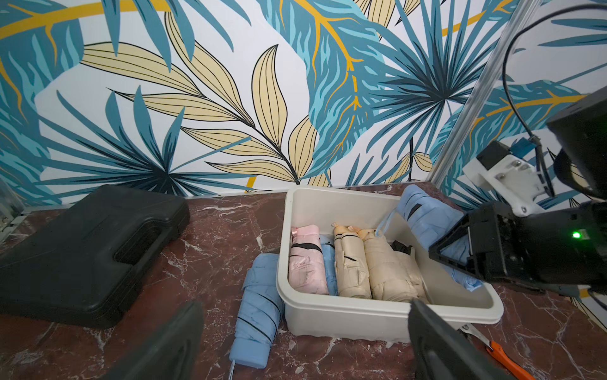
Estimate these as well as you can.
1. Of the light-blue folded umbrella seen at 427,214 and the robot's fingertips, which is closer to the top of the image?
The light-blue folded umbrella seen at 427,214 is nearer the top of the image than the robot's fingertips.
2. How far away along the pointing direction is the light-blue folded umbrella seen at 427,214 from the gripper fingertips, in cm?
About 19.8 centimetres.
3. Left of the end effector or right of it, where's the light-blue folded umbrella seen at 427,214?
It's right for the light-blue folded umbrella seen at 427,214.
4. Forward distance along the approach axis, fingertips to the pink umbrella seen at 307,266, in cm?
That'd be 20.1 centimetres.
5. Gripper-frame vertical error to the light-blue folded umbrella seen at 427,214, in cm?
The TCP, moving up or down in gripper coordinates to center on the light-blue folded umbrella seen at 427,214, needs to go 8.2 centimetres down.
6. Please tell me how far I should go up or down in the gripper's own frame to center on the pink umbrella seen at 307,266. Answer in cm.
The up/down offset of the pink umbrella seen at 307,266 from the tool axis, in the gripper's own frame, is 18.1 centimetres down.
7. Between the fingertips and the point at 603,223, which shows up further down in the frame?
The fingertips are further down in the frame.
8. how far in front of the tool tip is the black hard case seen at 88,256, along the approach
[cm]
Estimated 18.8 centimetres.
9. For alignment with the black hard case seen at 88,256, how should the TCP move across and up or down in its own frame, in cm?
The in-plane displacement from the gripper axis to the black hard case seen at 88,256 amounts to 33.2 centimetres left and 14.9 centimetres down.
